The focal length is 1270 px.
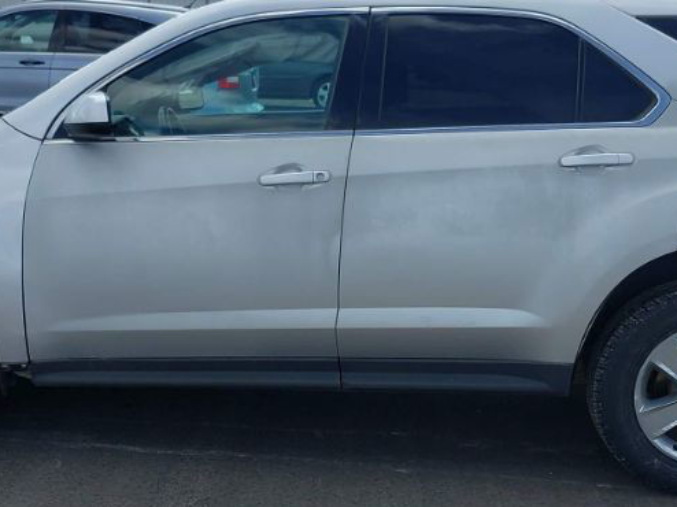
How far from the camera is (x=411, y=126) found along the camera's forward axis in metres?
4.63

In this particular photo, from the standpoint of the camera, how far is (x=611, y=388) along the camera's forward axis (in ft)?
15.1

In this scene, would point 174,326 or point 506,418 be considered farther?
point 506,418

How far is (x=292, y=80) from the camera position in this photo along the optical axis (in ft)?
15.5

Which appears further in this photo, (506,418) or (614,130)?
(506,418)

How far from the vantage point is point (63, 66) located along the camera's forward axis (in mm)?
12196

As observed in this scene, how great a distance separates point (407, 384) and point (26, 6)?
859 cm

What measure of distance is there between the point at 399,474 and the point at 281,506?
1.81 feet

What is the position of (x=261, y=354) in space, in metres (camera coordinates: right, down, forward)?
(-0.29, 0.37, 4.68)

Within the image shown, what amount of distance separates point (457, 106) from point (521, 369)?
0.99 metres

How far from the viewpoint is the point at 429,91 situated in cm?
467

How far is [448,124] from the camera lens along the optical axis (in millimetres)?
4632

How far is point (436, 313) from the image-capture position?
4.59 meters

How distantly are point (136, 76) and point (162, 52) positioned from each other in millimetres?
130

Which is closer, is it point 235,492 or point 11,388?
point 235,492

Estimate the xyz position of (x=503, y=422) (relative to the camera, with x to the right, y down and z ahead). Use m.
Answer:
(0.71, 0.73, 5.46)

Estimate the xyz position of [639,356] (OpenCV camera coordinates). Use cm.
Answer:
(108, 37, 456)

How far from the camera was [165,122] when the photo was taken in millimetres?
4712

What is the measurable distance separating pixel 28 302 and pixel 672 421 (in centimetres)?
239

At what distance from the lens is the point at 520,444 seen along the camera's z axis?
17.0 feet

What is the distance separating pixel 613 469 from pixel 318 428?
1.22m
